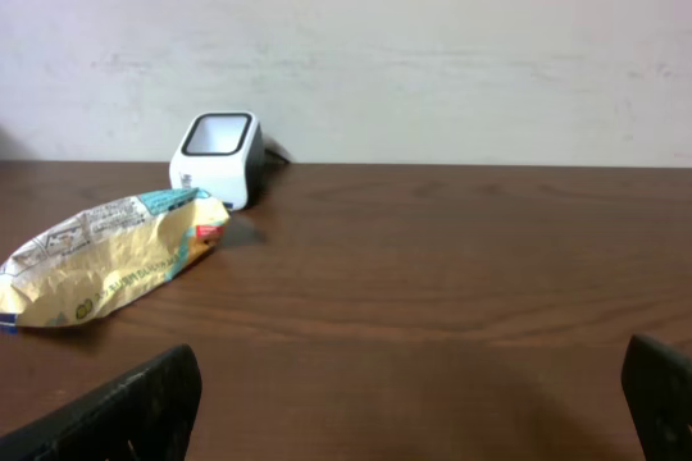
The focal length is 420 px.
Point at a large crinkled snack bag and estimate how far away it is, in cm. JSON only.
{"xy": [121, 247], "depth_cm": 34.6}
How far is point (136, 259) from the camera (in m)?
0.355
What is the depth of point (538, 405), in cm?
26.9
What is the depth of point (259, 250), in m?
0.424
